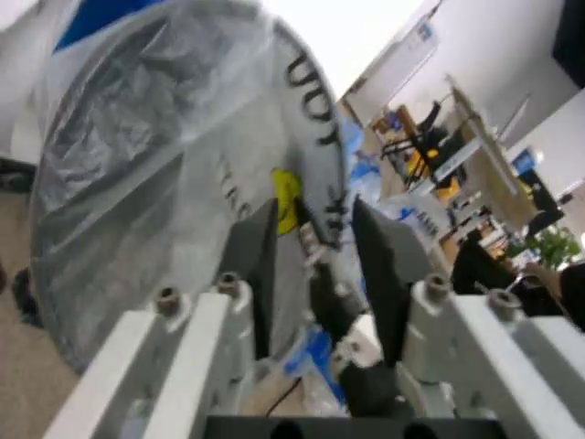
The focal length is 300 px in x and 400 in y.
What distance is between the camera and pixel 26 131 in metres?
0.431

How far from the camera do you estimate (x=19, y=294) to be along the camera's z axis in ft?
1.405

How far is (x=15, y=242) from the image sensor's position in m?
0.450

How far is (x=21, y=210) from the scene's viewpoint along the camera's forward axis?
473mm

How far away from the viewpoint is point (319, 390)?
73.1 cm

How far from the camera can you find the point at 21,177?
0.455 meters
